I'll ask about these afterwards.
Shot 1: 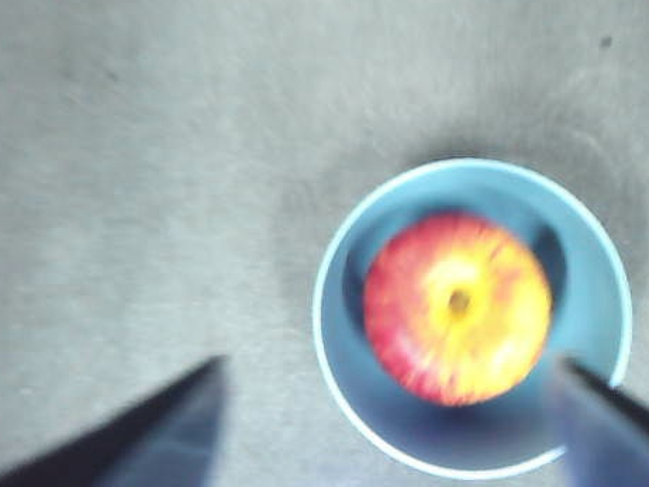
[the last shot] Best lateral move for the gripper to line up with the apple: right.
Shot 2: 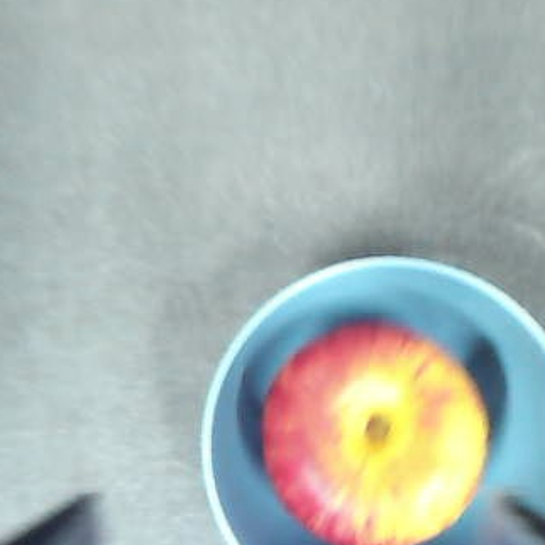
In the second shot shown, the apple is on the right.
